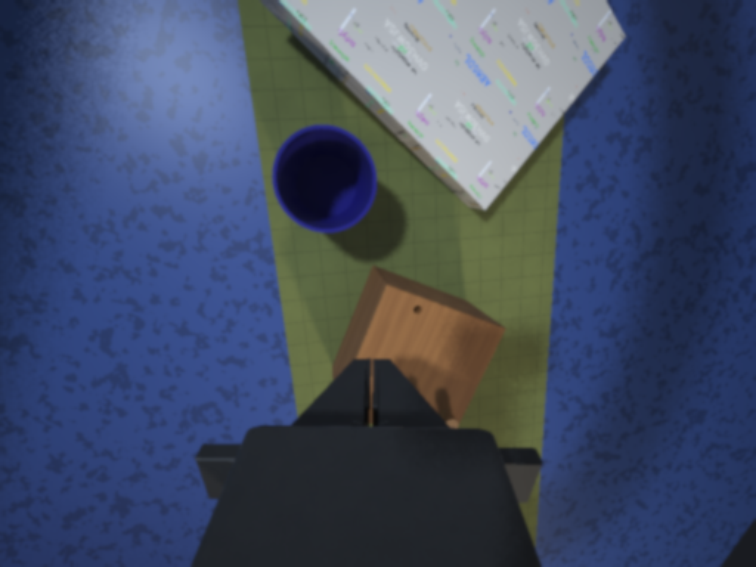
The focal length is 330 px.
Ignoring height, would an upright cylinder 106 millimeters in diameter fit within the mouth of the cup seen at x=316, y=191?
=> no
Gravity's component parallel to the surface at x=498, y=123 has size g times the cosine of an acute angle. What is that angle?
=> approx. 82 degrees
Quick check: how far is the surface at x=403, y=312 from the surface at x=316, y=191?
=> approx. 115 millimeters
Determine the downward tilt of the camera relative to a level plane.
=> approx. 74 degrees
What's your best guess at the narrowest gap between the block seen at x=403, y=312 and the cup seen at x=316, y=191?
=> approx. 42 millimeters
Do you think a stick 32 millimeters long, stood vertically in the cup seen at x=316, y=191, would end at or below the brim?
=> yes
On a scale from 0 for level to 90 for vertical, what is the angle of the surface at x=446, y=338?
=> approx. 0 degrees
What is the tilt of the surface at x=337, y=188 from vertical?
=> approx. 90 degrees
